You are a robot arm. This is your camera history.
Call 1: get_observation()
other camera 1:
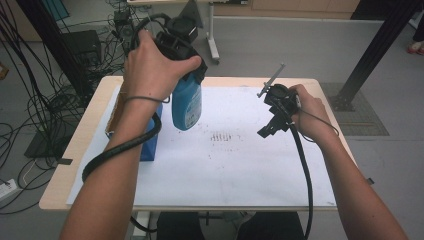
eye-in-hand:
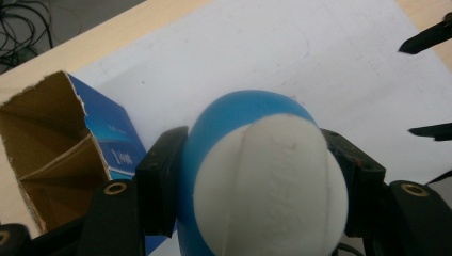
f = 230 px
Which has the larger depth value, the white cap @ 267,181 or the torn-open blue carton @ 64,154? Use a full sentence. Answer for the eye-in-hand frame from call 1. Between the torn-open blue carton @ 64,154 and the white cap @ 267,181, the one that lies farther from the camera is the torn-open blue carton.
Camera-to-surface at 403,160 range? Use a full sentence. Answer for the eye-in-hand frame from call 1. The z-distance from the camera to the surface at 403,160 is 40.4 cm.
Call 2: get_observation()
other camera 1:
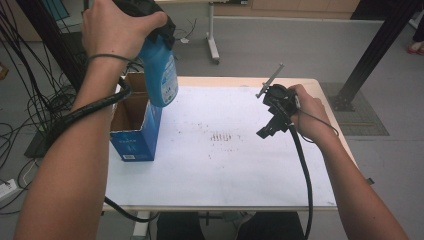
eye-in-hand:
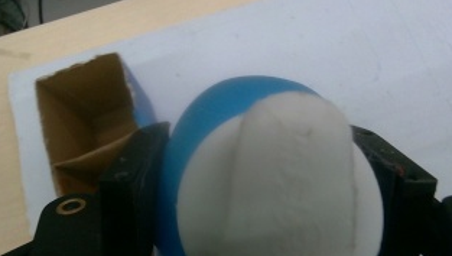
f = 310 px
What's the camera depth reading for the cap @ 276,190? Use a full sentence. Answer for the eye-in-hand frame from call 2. As far as I can tell, the cap @ 276,190 is 5.7 cm from the camera.
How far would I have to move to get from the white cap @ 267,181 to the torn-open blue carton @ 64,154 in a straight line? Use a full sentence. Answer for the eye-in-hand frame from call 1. From the white cap @ 267,181 to the torn-open blue carton @ 64,154 it is 29.7 cm.
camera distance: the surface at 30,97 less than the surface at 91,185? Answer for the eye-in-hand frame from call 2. no
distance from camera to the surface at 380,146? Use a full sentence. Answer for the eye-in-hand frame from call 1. As far as I can tell, the surface at 380,146 is 41.0 cm from the camera.
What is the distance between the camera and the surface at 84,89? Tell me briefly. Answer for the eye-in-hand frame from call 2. The depth of the surface at 84,89 is 39.6 cm.
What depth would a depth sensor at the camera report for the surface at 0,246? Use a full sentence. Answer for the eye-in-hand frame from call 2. The range from the camera to the surface at 0,246 is 47.4 cm.
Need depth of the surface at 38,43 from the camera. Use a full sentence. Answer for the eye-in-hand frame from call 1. The camera is separated from the surface at 38,43 by 126.5 cm.
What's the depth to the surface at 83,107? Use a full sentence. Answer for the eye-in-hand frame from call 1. The surface at 83,107 lies at roughly 28.5 cm from the camera.
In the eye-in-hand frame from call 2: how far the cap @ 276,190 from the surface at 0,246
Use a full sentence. The 3D distance between the cap @ 276,190 and the surface at 0,246 comes to 57.3 cm.
